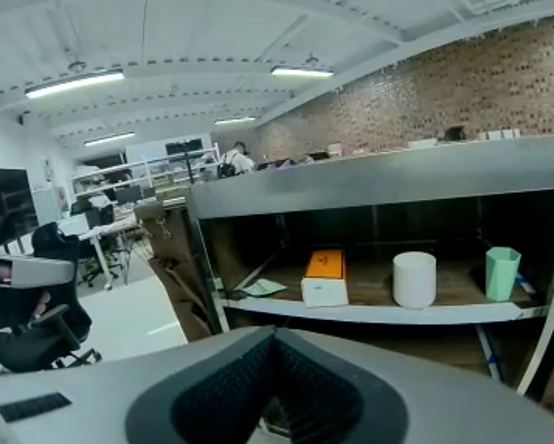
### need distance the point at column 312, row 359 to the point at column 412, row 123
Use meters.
3.98 metres

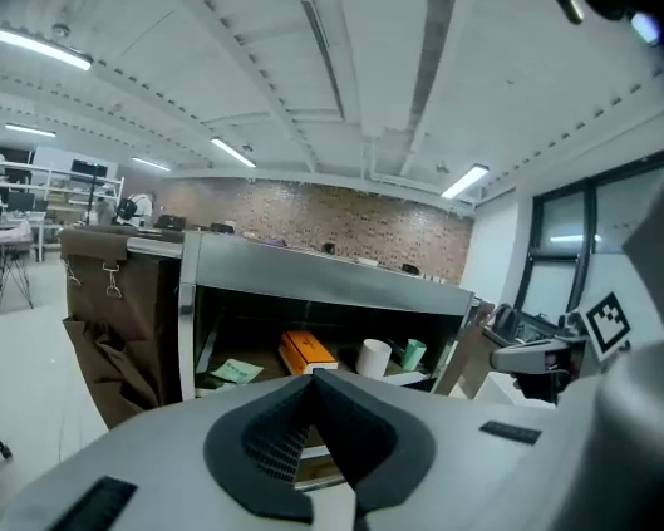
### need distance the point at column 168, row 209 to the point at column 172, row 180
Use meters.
0.86 metres

